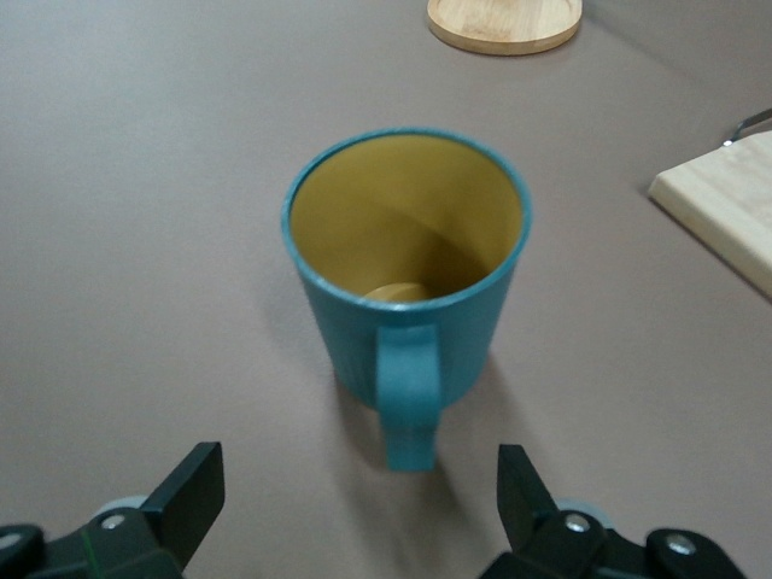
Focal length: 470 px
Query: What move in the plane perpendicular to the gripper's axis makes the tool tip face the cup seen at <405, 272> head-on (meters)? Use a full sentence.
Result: The horizontal and vertical correction to target the cup seen at <405, 272> is 0.019 m right and 0.067 m up.
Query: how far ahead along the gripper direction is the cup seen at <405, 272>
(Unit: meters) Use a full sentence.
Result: To be level with the cup seen at <405, 272>, the gripper must still advance 0.087 m.
